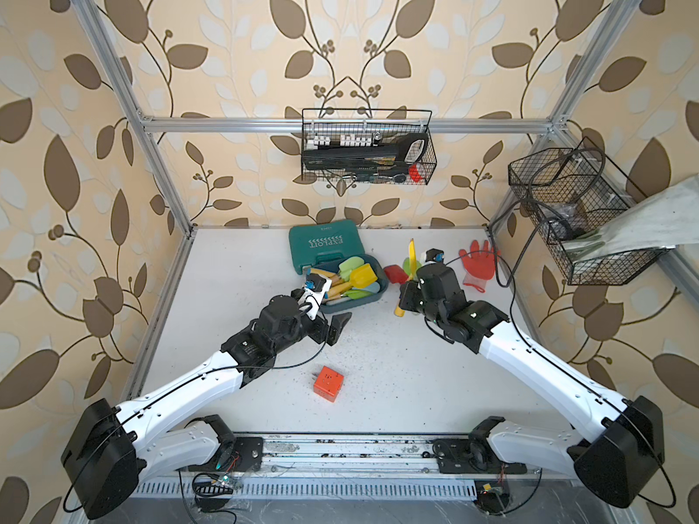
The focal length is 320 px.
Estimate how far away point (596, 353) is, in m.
0.812
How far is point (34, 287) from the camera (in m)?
0.619
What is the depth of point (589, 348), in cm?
83.3
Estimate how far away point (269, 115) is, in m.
0.931
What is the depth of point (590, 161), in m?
0.805
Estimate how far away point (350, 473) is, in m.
0.737
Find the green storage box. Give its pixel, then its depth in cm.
(318, 245), 110.8 cm
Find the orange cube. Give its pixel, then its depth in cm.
(328, 384), 80.8 cm
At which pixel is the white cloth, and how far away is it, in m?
(686, 212), 0.582 m
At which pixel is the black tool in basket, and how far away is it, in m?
(397, 153), 0.821 m
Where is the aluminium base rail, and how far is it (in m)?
(356, 455), 0.763 m
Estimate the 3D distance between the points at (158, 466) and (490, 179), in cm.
118.6
